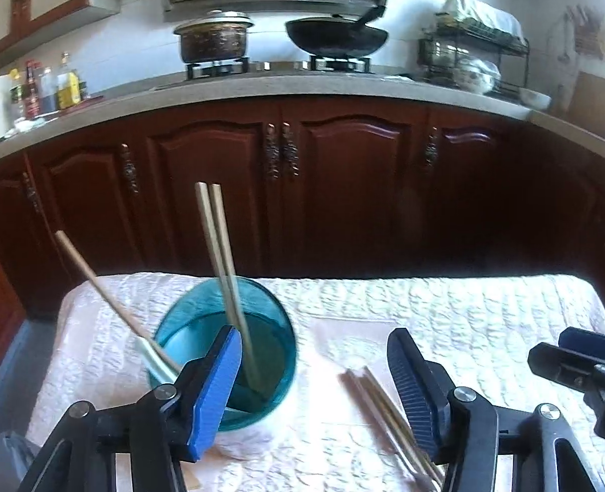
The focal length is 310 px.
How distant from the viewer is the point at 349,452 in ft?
0.80

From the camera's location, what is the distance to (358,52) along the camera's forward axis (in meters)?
0.80

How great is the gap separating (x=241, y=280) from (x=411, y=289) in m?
0.22

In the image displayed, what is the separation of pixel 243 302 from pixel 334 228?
2.197ft

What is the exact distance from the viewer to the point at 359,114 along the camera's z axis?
726 mm

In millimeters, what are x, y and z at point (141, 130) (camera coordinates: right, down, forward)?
(-409, -297, 670)

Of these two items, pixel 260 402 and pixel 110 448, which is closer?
pixel 110 448

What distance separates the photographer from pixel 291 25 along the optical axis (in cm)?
77.0

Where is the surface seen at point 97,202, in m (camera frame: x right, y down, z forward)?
(-0.599, -0.134, 0.751)

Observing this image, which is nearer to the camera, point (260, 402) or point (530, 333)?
point (260, 402)

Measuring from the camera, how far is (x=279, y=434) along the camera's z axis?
26.2 centimetres

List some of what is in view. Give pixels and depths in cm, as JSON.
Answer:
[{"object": "quilted cloth", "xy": [467, 323], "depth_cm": 34.2}, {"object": "pale spoon", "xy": [152, 360], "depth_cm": 19.4}, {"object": "leaning single stick", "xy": [106, 299], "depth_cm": 18.2}, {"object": "teal cup", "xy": [274, 355], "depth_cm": 23.9}]

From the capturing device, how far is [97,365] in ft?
0.99

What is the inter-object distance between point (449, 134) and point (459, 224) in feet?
1.04

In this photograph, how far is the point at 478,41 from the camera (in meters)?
0.92

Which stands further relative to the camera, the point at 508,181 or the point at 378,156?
the point at 508,181

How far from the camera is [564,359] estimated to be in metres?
0.10

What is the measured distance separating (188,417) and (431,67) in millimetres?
1436
